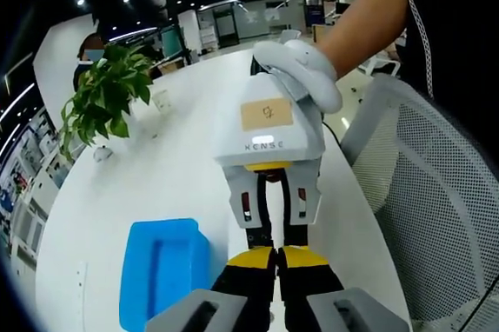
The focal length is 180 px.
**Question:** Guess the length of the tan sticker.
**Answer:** approx. 1.0 in

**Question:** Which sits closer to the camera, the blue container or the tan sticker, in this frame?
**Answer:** the tan sticker

